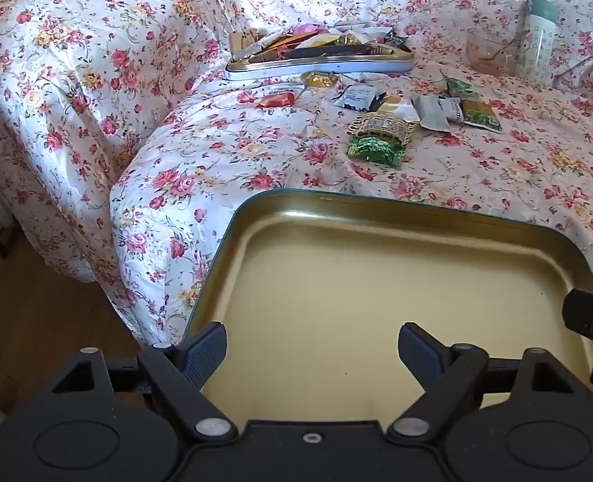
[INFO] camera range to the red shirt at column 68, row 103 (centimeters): Not in frame
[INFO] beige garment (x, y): Not in the image
[INFO] distance camera to the flowery sofa cover at column 175, row 145 (centimeters): 37
[INFO] point column 496, row 158 observed depth (centimeters): 32
